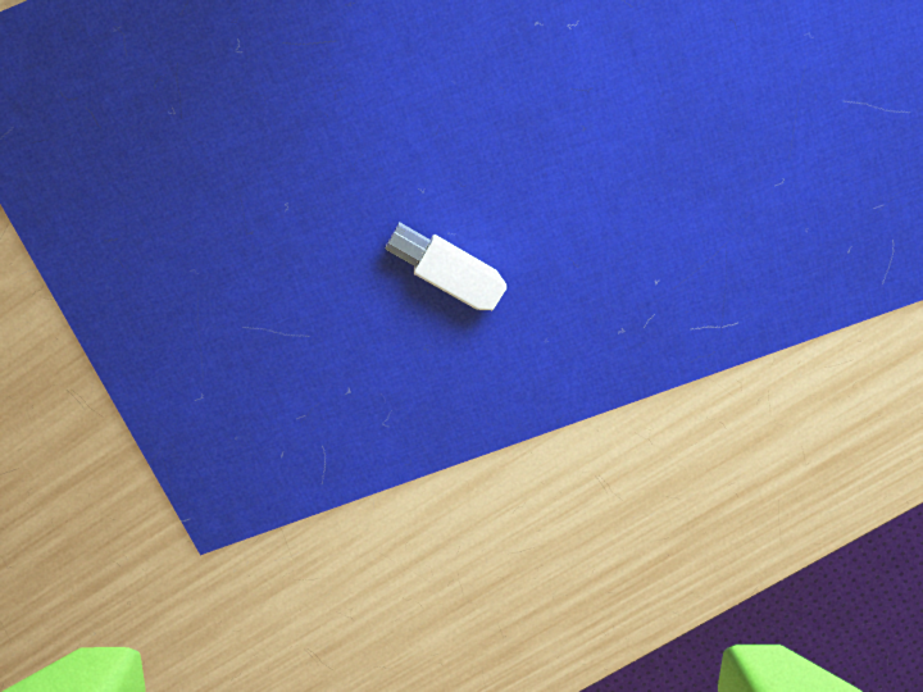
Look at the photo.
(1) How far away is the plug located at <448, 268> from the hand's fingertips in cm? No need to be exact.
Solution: Estimated at 24 cm.
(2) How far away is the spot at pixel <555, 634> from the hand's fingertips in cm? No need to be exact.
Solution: Estimated at 33 cm.
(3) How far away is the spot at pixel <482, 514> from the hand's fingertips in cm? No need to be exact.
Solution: Estimated at 28 cm.
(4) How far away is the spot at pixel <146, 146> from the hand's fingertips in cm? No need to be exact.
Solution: Estimated at 28 cm.
